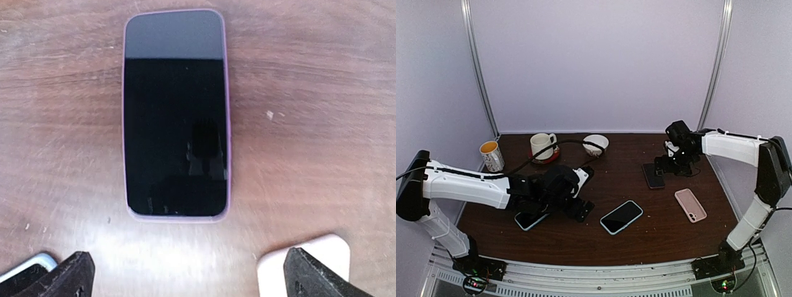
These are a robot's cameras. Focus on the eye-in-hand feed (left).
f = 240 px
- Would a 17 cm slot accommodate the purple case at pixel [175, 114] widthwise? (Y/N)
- Y.
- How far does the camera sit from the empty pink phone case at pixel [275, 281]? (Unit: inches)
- The empty pink phone case at pixel [275, 281] sits about 6.2 in away.
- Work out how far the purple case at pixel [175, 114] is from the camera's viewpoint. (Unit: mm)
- Somewhere near 161 mm.
